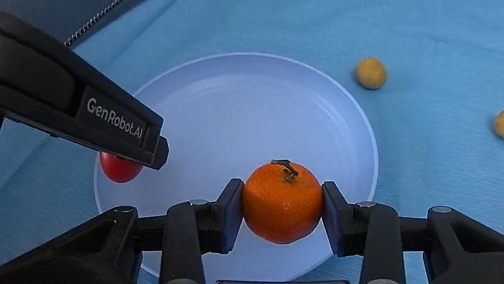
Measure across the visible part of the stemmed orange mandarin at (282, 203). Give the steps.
Physical size ≈ 3.3 cm
Endpoints: (282, 159), (282, 244)
Size in the image = 244 - 159 = 85 px
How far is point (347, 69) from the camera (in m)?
0.31
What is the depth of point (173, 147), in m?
0.25
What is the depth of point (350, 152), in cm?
23.4
